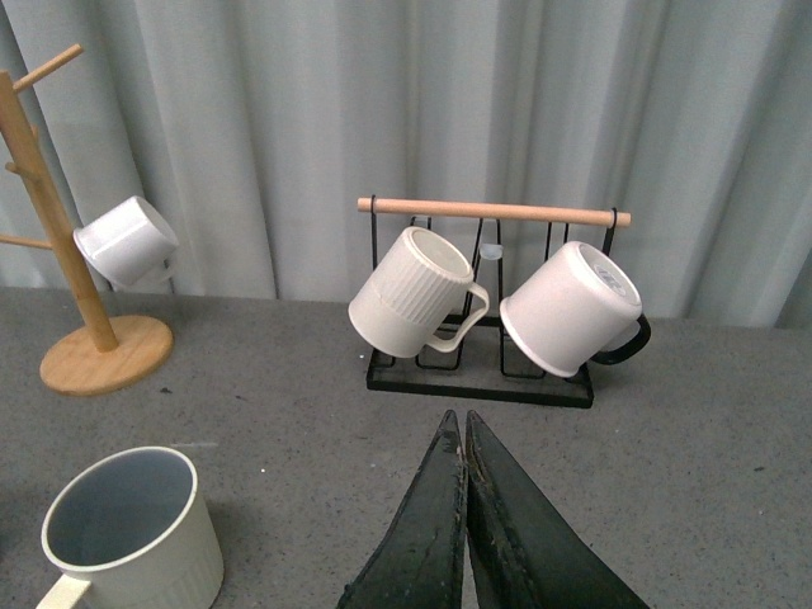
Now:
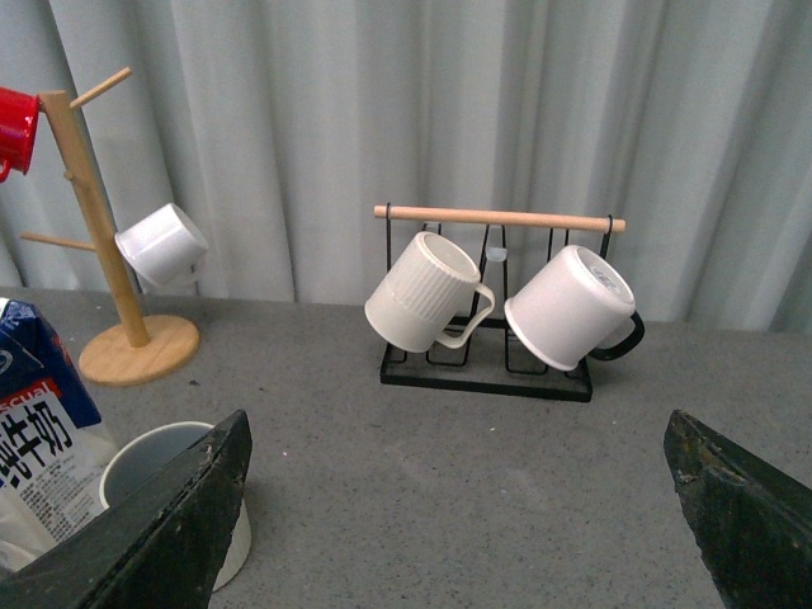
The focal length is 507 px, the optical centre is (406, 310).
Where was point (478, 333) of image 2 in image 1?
[472, 332]
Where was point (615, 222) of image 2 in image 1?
[620, 216]
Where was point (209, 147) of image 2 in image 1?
[178, 134]
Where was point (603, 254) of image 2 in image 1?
[606, 250]
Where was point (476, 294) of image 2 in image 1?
[469, 294]
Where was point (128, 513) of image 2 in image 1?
on the gripper
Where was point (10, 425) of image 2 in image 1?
out of view
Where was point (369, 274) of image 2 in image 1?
[355, 270]
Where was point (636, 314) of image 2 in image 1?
[642, 316]
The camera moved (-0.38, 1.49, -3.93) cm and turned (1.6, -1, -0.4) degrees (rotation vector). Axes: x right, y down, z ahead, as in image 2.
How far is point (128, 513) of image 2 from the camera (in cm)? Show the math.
In image 1: it moves with the camera, so can't triangulate
Depth by eye: about 6.9 cm
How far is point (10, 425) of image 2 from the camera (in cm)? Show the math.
In image 1: out of view, so can't triangulate
Depth by eye: about 28.5 cm
